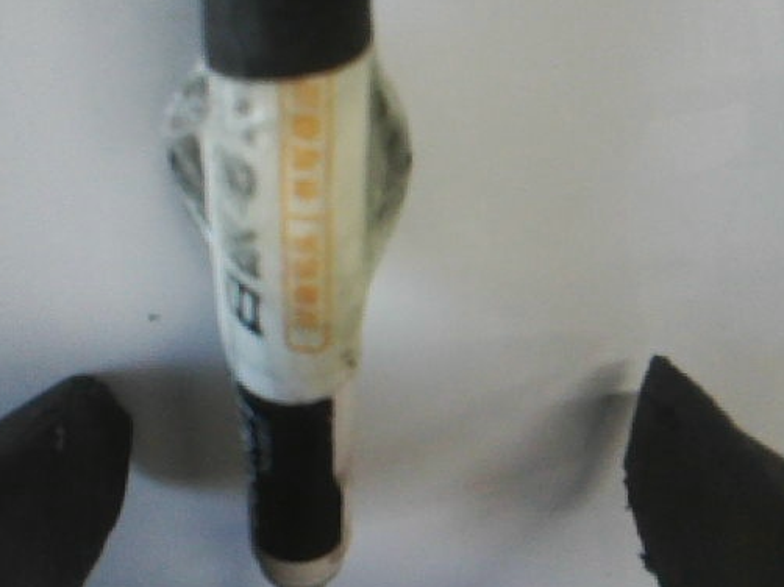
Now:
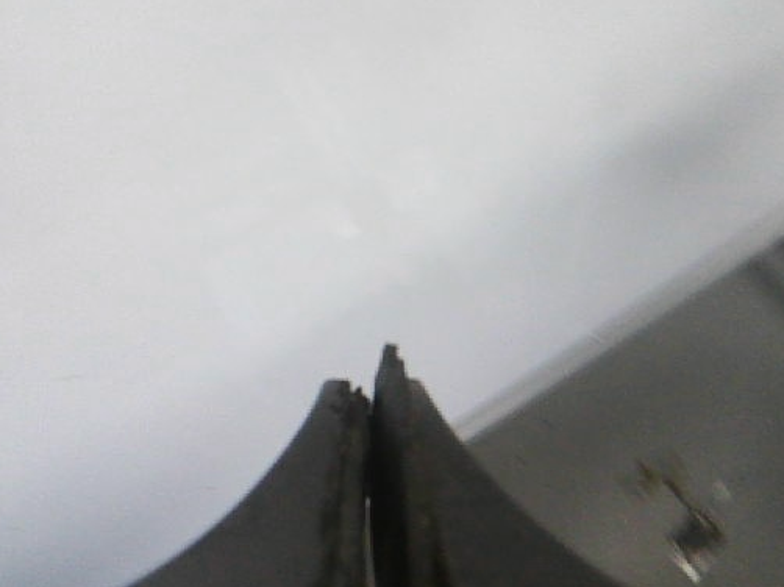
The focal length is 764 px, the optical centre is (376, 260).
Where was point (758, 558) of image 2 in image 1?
out of view
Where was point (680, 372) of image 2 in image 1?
out of view
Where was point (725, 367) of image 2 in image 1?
out of view
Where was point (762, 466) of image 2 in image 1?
out of view
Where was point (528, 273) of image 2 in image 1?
out of view
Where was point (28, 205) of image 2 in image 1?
out of view
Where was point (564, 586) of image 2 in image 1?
on the gripper
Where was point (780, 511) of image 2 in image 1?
out of view
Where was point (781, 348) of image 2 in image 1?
out of view
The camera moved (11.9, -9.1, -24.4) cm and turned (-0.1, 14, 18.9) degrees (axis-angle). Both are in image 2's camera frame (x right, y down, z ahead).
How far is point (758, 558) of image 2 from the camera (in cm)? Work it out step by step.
In image 1: out of view, so can't triangulate
Estimated depth ~ 107.2 cm
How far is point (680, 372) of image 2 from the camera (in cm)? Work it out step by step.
In image 1: out of view, so can't triangulate
Estimated depth ~ 119.6 cm
